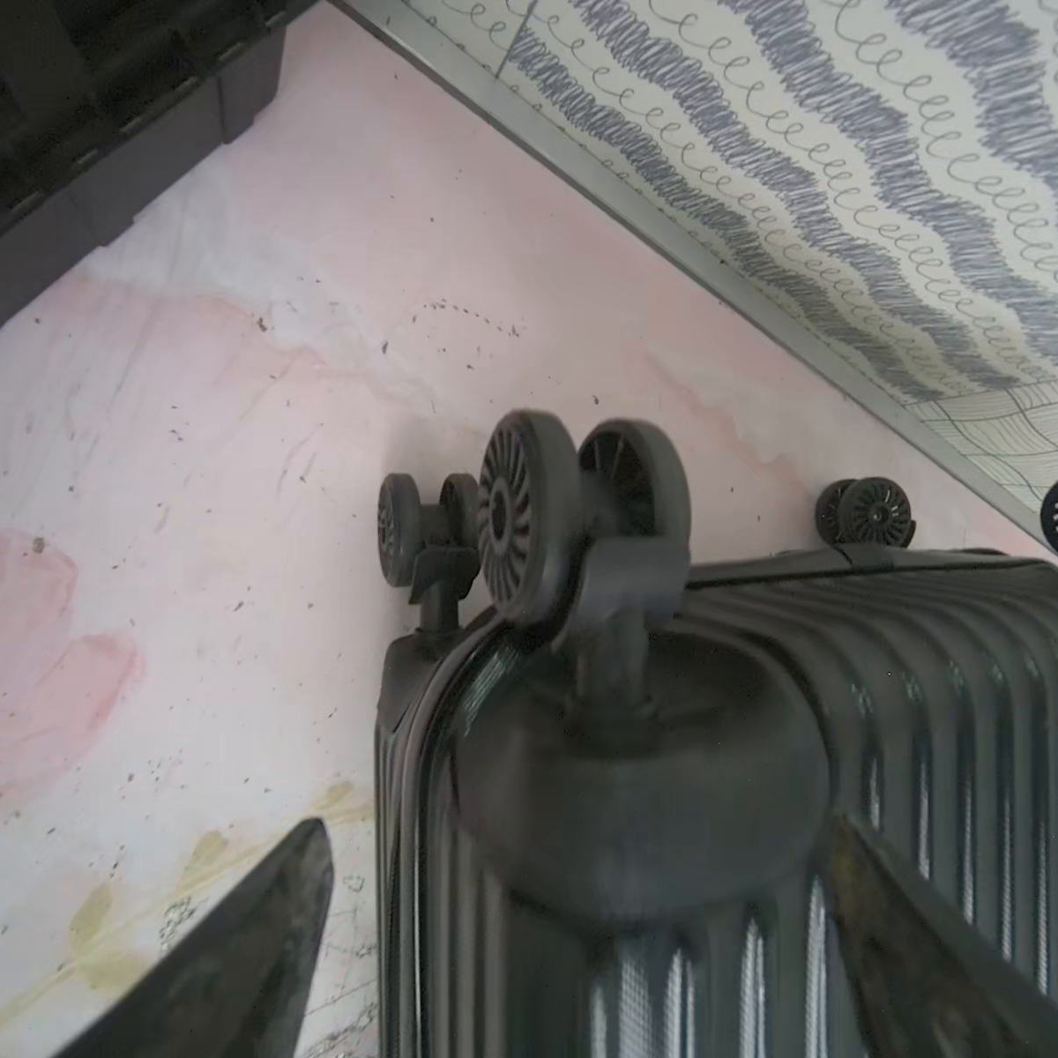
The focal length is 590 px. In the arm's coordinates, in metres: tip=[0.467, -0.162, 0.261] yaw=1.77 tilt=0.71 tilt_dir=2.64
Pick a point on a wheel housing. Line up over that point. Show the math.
Wheel housing: at (625, 788)
Where the gripper would land: (466, 746)
Offset right in the image ~ 0.021 m
Offset up in the image ~ -0.001 m
Image right, in the arm's axes = (cos(yaw), sin(yaw)) = (cos(1.77), sin(1.77)) = (-0.198, 0.980)
Image up, in the arm's axes = (-sin(yaw), cos(yaw)) = (-0.980, -0.198)
Move = offset right * image right + offset up * image up = 0.021 * (-0.198, 0.980) + (-0.001) * (-0.980, -0.198) = (-0.003, 0.021) m
Target = tip + move = (0.467, -0.162) + (-0.003, 0.021) = (0.464, -0.141) m
Length of the move = sqrt((-0.003)**2 + 0.021**2) = 0.021 m
Lined up to begin with (within 0.02 m)? 0.021 >= 0.02, so no
